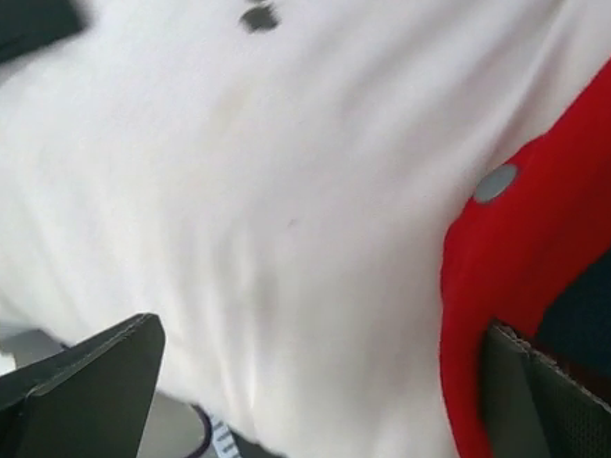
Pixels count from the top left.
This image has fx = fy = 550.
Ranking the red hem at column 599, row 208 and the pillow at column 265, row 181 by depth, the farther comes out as the pillow.
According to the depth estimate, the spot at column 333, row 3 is 0.150 meters from the camera.
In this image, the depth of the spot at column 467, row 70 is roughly 0.146 meters.
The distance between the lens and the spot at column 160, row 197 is 0.169 meters.
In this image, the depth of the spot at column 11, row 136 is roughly 0.177 meters.
